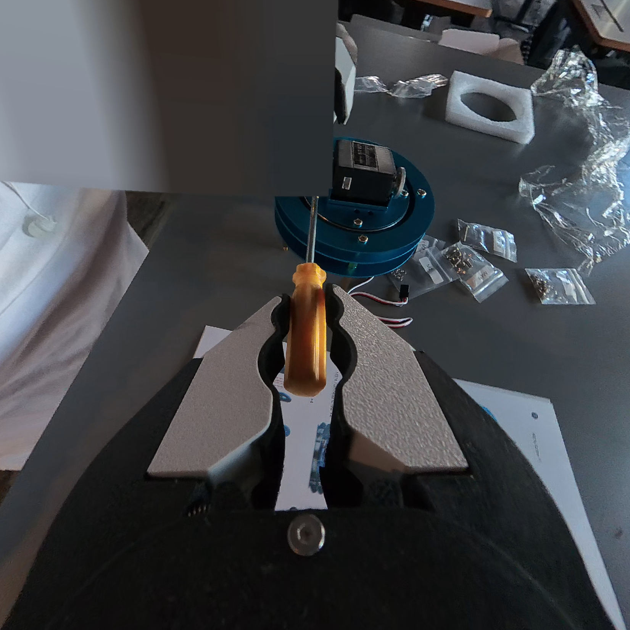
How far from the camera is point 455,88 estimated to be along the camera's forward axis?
446 mm

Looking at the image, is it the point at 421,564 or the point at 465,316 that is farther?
the point at 465,316

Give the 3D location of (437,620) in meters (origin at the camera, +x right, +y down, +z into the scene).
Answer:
(0.017, 0.041, 0.041)

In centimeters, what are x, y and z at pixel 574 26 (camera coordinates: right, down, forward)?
(181.1, -200.9, 221.0)

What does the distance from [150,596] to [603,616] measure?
6.6 centimetres

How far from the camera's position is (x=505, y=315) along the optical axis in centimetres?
28.7

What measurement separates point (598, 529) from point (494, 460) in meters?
0.242

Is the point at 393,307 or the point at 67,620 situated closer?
the point at 67,620

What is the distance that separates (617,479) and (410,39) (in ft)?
2.189

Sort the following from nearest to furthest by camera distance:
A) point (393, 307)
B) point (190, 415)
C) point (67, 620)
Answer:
point (67, 620) → point (190, 415) → point (393, 307)

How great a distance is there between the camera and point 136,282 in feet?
0.838

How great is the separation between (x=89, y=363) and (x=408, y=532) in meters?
0.246

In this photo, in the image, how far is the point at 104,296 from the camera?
0.943 ft

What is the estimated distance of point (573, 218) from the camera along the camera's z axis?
14.11 inches

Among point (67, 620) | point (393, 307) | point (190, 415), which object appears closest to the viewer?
point (67, 620)

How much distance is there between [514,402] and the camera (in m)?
0.247

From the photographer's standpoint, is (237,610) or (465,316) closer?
(237,610)

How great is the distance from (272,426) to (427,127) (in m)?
0.469

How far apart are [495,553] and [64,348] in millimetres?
325

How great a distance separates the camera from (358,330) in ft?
0.348

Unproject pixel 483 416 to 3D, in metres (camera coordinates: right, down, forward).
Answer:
(0.041, 0.025, 0.075)

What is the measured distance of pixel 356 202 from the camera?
218 mm

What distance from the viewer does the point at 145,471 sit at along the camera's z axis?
2.45 inches
